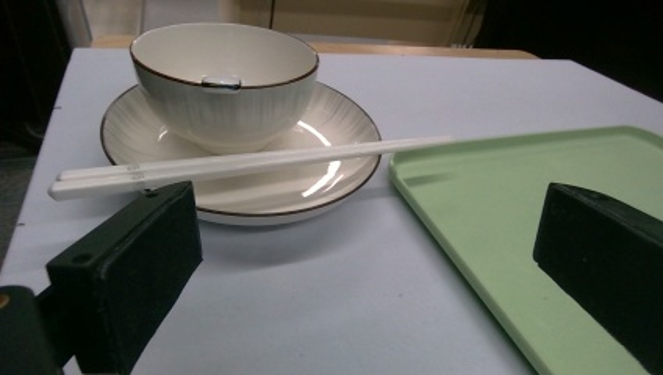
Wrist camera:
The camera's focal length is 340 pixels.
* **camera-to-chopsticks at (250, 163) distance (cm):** 20.5
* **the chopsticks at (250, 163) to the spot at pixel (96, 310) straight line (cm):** 15.4
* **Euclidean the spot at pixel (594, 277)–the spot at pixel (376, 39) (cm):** 191.7
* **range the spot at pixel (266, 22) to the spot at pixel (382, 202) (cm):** 142.0
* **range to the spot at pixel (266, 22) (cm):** 143.2
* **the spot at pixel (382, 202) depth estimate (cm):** 24.3
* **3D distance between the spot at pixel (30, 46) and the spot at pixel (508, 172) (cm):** 131.3
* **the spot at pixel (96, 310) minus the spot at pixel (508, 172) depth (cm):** -24.2
